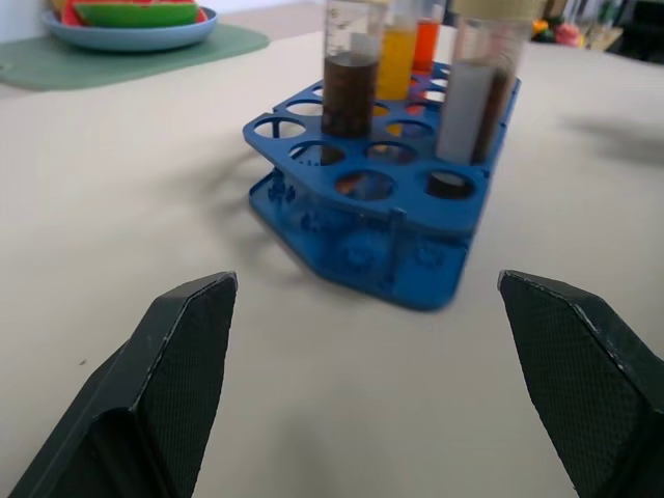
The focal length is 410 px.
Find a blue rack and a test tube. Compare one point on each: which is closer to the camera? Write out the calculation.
Blue rack: at (314, 189), depth ≈ 18.8 cm
Test tube: at (354, 21), depth ≈ 21.2 cm
Comparison: 18.8 < 21.2
Answer: blue rack
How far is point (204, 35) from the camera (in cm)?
54.7
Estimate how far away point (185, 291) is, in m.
0.082
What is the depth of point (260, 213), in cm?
24.1
